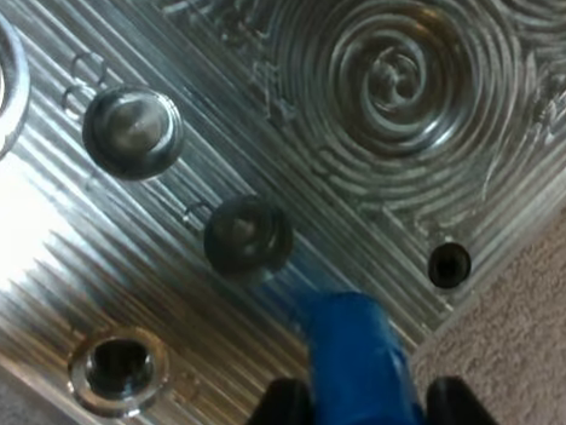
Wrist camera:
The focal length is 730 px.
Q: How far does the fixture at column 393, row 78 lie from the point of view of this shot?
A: Roughly 15.2 cm from the viewpoint.
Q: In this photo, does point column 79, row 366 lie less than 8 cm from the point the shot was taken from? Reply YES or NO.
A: NO.
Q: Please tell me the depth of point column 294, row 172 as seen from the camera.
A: About 15.0 cm from the camera.
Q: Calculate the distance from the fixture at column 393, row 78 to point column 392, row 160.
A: Looks like 1.7 cm.
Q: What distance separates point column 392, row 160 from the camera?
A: Estimated at 15.4 cm.
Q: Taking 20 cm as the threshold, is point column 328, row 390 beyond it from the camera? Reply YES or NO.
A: NO.
